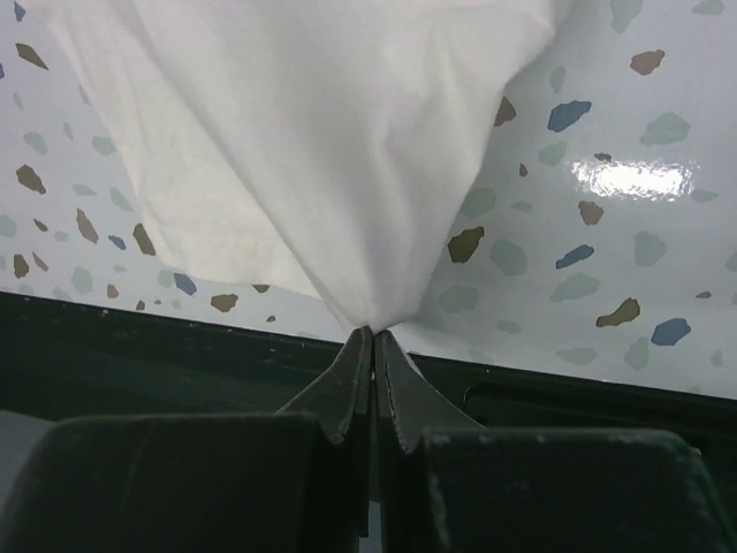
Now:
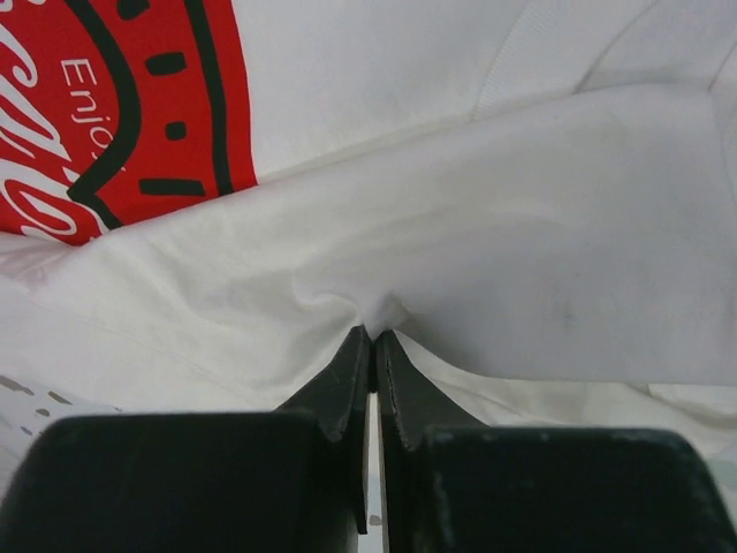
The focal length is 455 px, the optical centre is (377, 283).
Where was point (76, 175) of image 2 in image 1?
out of view
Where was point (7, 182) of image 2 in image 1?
out of view
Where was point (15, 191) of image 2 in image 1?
out of view
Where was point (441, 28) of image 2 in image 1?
out of view
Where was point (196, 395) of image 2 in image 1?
out of view
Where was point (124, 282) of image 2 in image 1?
out of view
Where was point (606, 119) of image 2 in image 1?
out of view
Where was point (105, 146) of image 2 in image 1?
out of view
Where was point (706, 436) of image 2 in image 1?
out of view
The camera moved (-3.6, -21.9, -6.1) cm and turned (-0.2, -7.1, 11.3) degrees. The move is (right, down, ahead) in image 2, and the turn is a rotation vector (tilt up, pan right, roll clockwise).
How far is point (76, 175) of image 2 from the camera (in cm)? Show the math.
Match in image 1: out of view, so can't triangulate
Estimated depth: about 18.9 cm
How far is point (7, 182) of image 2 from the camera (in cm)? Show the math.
Match in image 1: out of view, so can't triangulate
Estimated depth: about 20.3 cm
